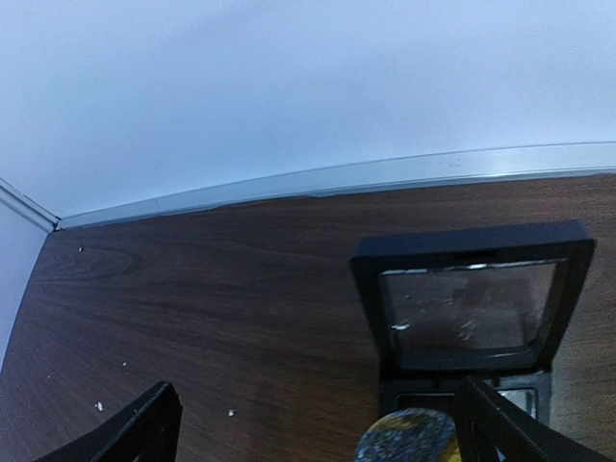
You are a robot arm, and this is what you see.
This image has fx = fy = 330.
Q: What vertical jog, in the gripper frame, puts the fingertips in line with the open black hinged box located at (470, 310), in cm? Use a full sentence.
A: In the gripper frame, the vertical correction needed to align with the open black hinged box located at (470, 310) is 2.8cm up.
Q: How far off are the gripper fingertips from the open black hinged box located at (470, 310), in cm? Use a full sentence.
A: The Euclidean distance from the gripper fingertips to the open black hinged box located at (470, 310) is 5.5cm.
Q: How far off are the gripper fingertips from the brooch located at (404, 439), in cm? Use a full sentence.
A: The Euclidean distance from the gripper fingertips to the brooch located at (404, 439) is 4.1cm.
